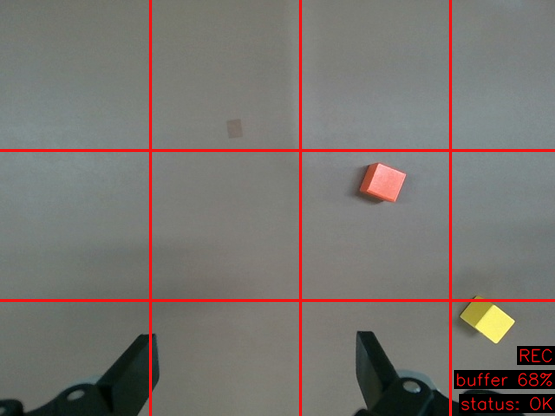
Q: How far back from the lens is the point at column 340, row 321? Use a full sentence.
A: The range from the camera to the point at column 340, row 321 is 0.591 meters.
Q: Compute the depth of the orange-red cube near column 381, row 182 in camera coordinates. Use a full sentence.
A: The photo places the orange-red cube near column 381, row 182 at a depth of 0.526 meters.
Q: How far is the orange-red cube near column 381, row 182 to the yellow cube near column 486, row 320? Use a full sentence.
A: The estimated distance from the yellow cube near column 486, row 320 to the orange-red cube near column 381, row 182 is 0.294 meters.
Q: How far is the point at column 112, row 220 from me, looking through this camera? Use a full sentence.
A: The point at column 112, row 220 lies at roughly 0.563 meters from the camera.
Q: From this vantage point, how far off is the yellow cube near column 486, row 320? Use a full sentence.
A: Seen from the camera, the yellow cube near column 486, row 320 lies at a depth of 0.555 meters.
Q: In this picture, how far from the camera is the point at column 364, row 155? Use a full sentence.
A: The point at column 364, row 155 sits 0.568 meters from the camera.
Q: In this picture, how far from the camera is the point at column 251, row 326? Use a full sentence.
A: The depth of the point at column 251, row 326 is 0.586 meters.
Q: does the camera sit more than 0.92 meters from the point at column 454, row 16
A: no
